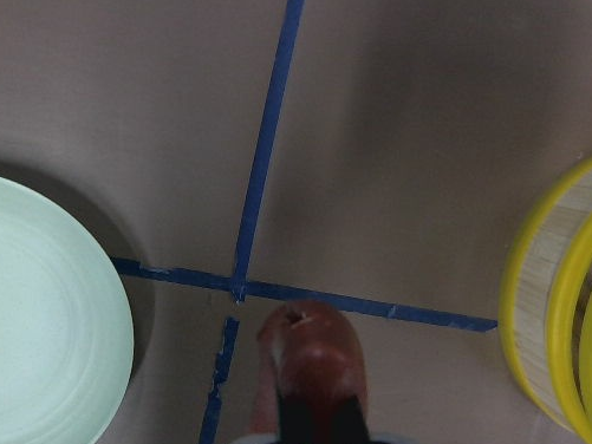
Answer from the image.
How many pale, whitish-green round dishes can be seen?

Just one

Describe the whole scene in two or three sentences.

The camera looks down on a grey-brown surface marked with strips of blue tape. A pale round dish is partly visible on the left, and a round item with yellow bands is partly visible on the right. A reddish-brown rounded object is at the bottom near the middle, next to the dark tips of what looks like a gripper.

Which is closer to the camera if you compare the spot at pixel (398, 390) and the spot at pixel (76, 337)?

spot at pixel (76, 337)

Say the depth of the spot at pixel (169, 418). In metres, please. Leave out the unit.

0.363

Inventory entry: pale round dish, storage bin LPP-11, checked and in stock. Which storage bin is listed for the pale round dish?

The pale round dish is listed under storage bin LPP-11.

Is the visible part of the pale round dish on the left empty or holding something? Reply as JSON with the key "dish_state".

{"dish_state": "empty"}

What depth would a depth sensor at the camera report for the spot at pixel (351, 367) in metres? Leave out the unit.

0.144

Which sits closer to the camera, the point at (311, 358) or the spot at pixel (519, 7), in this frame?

point at (311, 358)

